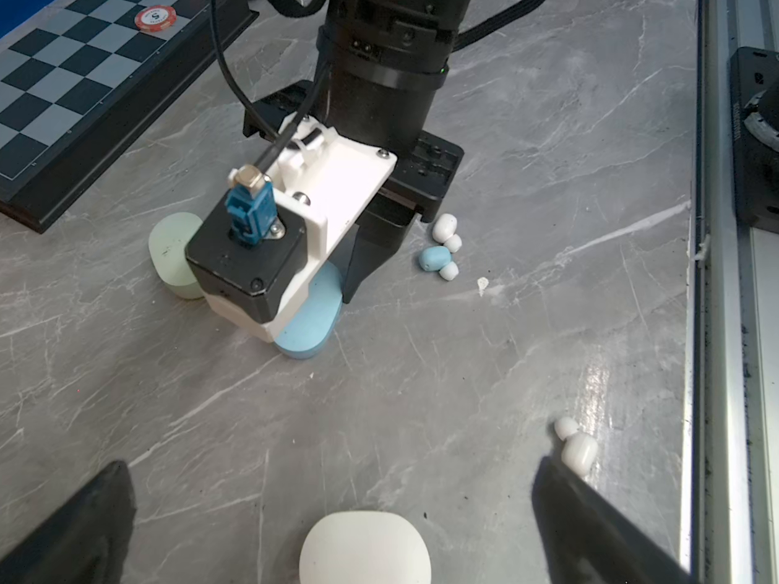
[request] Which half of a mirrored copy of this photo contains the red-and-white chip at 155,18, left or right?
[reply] Right.
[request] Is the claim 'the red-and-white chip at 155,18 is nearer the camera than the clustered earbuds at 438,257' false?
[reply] Yes.
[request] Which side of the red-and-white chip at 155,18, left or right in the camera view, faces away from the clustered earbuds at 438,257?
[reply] Left.
